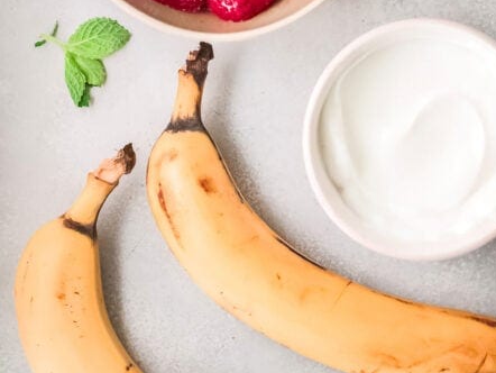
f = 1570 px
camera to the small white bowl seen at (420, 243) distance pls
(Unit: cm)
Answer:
64.3 cm
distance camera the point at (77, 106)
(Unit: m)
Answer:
0.685 m
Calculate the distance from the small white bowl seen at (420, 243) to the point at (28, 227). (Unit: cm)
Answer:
17.7 cm
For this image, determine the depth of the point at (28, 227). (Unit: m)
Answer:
0.688 m
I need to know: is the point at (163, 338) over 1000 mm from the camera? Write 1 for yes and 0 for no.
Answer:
0
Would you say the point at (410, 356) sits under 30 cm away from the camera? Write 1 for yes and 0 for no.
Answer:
0
